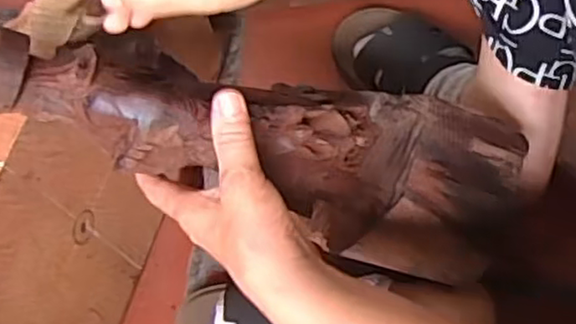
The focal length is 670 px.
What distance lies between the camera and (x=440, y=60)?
1.910ft

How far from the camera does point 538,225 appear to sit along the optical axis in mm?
593

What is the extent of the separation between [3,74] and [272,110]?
159 mm

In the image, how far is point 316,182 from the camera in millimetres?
455

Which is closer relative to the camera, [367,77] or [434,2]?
[367,77]

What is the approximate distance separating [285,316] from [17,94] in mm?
189

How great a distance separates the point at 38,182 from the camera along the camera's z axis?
17.07 inches

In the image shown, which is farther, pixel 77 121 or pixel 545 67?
pixel 545 67

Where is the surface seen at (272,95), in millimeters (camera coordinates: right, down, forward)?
(-11, -46, 459)

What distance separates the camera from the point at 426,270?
1.545 ft

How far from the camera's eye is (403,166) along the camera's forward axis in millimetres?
440

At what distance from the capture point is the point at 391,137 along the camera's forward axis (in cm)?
45.5

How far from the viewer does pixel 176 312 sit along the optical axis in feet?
1.925

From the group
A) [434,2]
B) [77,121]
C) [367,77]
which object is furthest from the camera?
[434,2]

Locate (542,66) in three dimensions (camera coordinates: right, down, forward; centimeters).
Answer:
(18.2, -6.8, 47.5)

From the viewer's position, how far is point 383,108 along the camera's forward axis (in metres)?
0.473

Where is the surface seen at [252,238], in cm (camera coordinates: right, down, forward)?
(-1.9, 4.1, 35.9)

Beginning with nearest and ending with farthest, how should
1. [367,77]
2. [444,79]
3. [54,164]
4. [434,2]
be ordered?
[54,164]
[444,79]
[367,77]
[434,2]

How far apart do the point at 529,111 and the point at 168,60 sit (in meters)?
0.265

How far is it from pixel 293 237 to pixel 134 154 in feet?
0.346

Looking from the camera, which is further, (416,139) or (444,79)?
(444,79)

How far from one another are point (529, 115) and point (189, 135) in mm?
258
